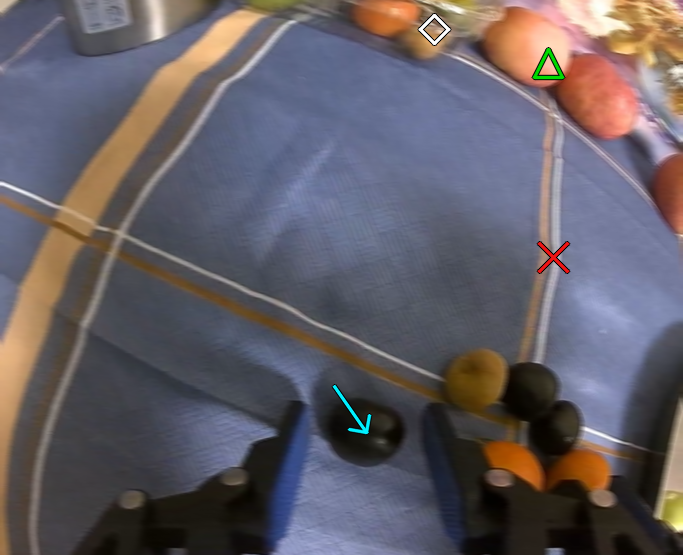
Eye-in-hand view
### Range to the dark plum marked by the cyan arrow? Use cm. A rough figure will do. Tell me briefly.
I'd say 11 centimeters.

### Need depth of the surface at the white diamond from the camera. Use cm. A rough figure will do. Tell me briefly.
17 centimeters or so.

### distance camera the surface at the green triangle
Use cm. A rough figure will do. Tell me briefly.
Estimated at 19 centimeters.

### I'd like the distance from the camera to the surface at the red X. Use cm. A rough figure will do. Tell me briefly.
Maybe 17 centimeters.

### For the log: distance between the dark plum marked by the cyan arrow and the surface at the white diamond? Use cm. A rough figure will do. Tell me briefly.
Around 22 centimeters, point to point.

